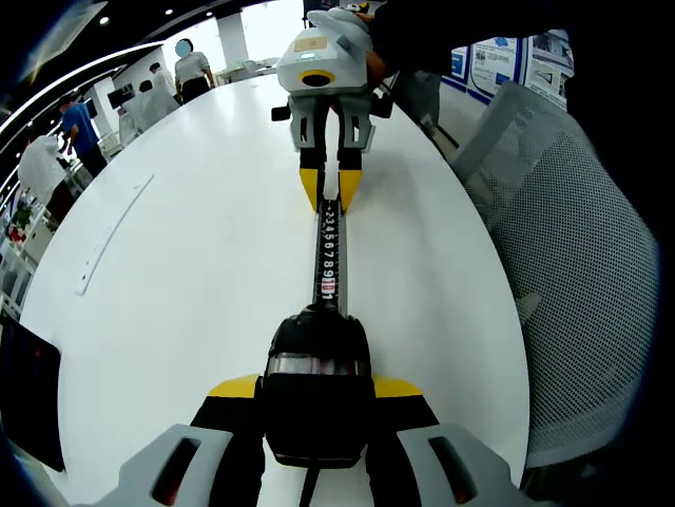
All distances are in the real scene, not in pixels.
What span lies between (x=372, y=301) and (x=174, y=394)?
0.639ft

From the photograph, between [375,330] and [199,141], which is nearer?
[375,330]

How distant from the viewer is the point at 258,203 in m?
0.261

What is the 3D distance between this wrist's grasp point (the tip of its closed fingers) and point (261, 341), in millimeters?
77

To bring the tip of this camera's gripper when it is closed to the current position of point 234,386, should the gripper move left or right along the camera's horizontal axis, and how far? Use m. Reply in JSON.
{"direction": "left", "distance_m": 0.043}

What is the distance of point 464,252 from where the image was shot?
20.4 cm

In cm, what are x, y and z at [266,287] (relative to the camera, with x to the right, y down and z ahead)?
(-5.3, 1.7, 19.6)

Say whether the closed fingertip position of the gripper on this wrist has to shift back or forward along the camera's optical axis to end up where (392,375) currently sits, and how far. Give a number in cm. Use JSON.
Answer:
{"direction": "forward", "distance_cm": 3.3}

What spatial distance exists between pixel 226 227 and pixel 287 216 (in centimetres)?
7.4

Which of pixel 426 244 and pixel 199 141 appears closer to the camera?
pixel 426 244

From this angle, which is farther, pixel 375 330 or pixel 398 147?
pixel 398 147

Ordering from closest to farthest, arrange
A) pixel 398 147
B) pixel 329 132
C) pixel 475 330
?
pixel 475 330 < pixel 398 147 < pixel 329 132

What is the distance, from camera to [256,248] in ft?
0.725

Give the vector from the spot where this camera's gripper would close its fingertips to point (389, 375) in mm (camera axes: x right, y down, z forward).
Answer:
(44, 20, 33)

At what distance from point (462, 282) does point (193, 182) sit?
0.411m

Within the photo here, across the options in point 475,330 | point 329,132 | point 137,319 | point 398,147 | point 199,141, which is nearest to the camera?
point 475,330

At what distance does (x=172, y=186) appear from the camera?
1.059 feet

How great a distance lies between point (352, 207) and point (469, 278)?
147 mm

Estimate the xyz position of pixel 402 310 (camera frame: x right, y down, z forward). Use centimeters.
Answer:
(6.4, 3.4, 17.7)

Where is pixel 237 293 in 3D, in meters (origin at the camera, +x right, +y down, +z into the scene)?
(-0.080, 0.022, 0.194)

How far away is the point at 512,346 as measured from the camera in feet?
0.478

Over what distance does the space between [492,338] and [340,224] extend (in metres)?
0.185

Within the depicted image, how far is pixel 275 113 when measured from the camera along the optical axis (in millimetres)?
222

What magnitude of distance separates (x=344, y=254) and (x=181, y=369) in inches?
7.24

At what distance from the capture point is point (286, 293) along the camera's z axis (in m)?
0.192

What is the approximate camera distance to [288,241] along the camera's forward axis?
0.224 metres

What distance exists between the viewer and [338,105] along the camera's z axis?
7.38 inches
